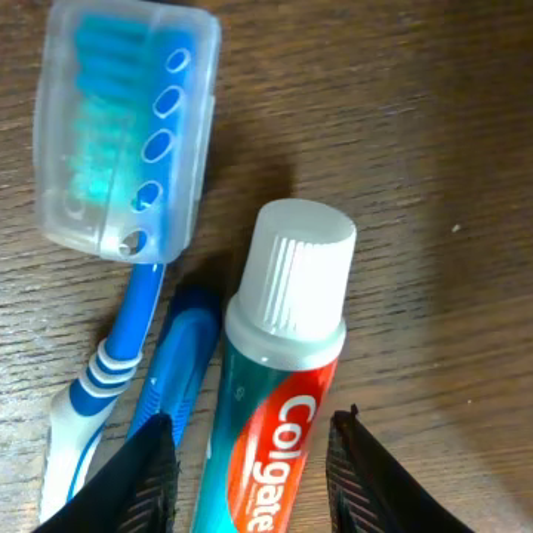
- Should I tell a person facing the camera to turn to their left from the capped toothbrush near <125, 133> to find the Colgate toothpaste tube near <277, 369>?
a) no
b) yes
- b
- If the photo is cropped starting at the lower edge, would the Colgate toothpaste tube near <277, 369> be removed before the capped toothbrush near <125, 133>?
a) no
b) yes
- b
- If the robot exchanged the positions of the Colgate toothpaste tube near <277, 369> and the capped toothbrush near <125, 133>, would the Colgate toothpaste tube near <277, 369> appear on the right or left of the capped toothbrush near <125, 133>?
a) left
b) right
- a
